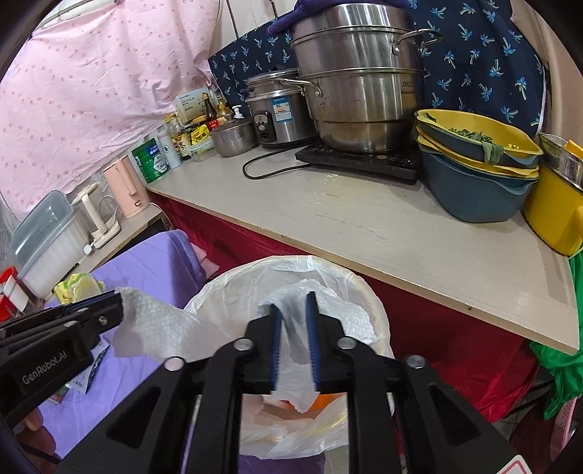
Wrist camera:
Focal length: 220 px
What is the distance between pixel (440,233) and pixel (325,421), measured point to point? Report lengths in inches. Round it. 11
What is the distance between pixel (344,58) and pixel (364,290), measured point to point? Report lengths in inches. Round it. 15
What is the distance between pixel (180,374) and pixel (222,102), measured point to point? Report lengths in inches. Round it. 47
Estimate how far from the lens pixel (222,102) is. Report lengths in inches. Round it. 36
